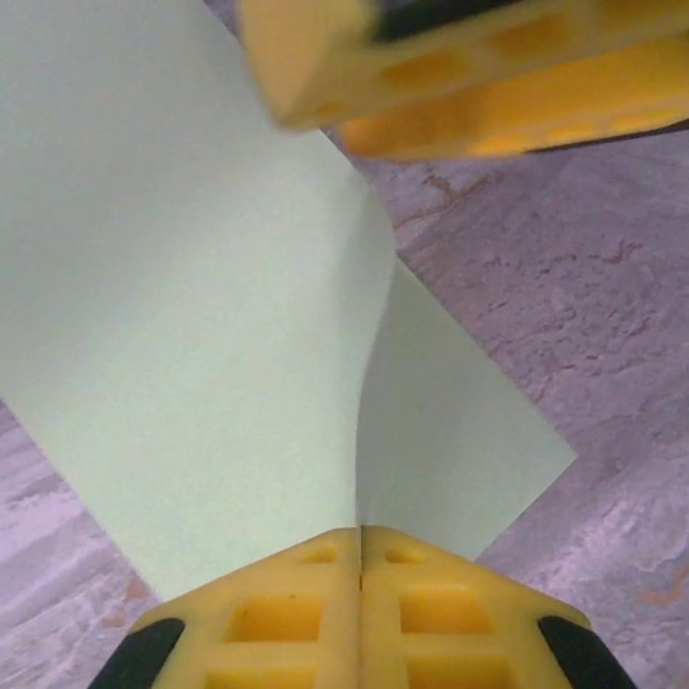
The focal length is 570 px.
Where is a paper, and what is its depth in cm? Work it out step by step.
Location: (161, 270)
Opposite edges: (20, 422), (349, 164)
Apparent size = √((349 − 20)² + (422 − 164)²) = 418 px
Real size ≈ 10.7 cm
Distance = focal length × real size ÷ apparent size = 570 × 10.7 ÷ 418 = 14.6 cm
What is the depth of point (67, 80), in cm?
15.5
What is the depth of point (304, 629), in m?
0.071
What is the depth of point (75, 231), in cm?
14.6
